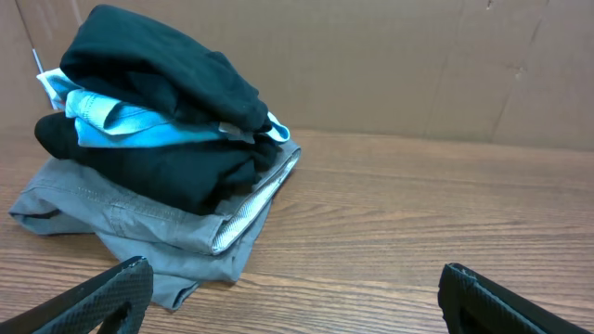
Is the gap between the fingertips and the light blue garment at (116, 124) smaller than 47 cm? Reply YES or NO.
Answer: YES
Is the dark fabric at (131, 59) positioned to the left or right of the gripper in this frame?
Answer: Easy: left.
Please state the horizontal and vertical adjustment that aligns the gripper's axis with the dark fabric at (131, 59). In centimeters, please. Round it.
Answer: It's 13 cm left and 5 cm up.
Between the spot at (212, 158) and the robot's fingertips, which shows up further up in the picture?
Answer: In the picture, the spot at (212, 158) appears further up.
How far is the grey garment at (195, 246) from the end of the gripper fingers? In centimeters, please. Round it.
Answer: Close to 20 cm.
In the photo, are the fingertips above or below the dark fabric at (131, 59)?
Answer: The fingertips appear below the dark fabric at (131, 59) in the photo.
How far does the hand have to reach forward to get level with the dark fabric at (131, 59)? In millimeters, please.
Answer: I'd say 168 mm.
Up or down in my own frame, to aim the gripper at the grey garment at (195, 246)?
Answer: Shift down.
